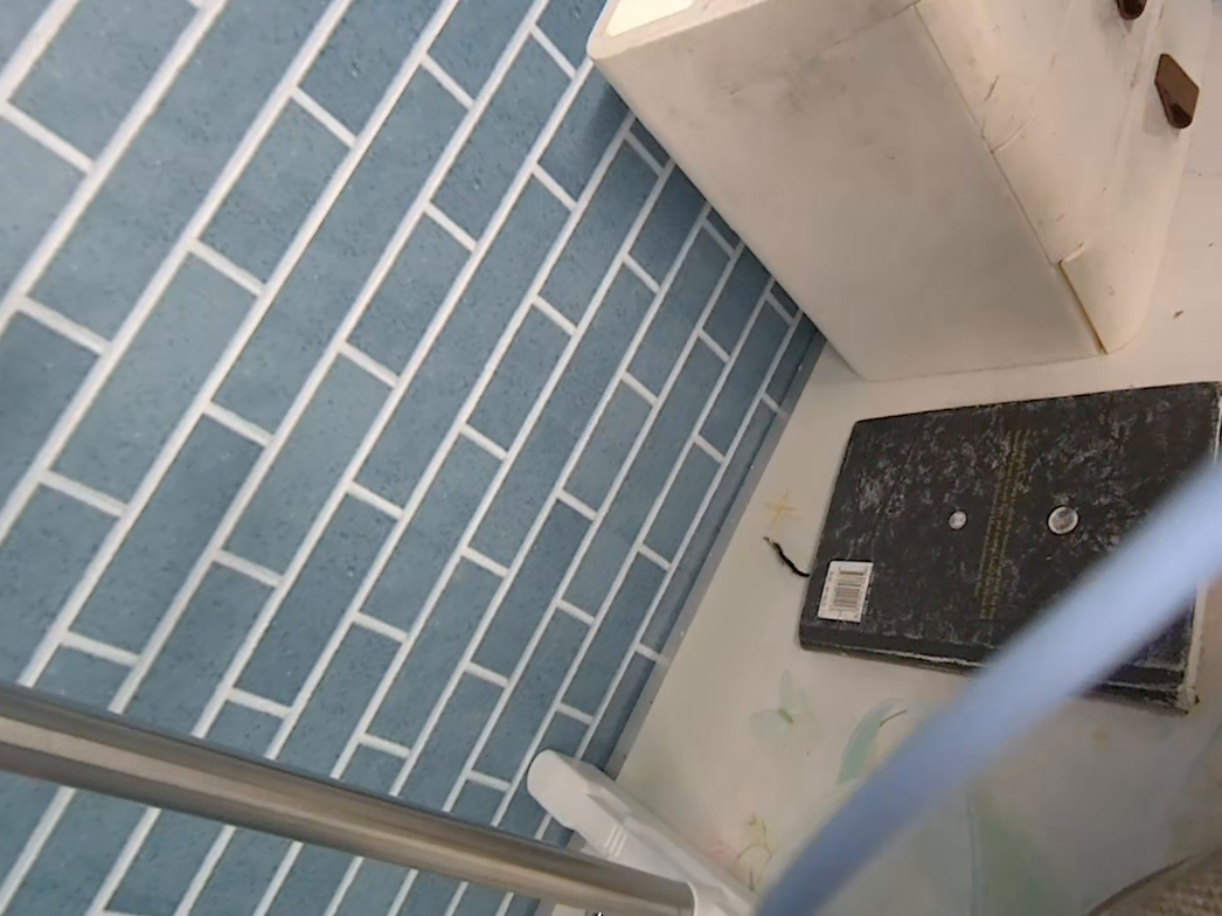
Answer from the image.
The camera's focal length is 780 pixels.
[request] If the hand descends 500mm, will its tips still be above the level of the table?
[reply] no
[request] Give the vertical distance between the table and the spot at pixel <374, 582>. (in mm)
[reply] 206mm
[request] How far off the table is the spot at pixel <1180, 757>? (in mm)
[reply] 0mm
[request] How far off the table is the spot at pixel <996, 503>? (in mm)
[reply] 23mm
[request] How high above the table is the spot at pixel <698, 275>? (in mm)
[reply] 116mm
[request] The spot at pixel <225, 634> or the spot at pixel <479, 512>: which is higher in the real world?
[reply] the spot at pixel <225, 634>
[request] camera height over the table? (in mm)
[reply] 389mm
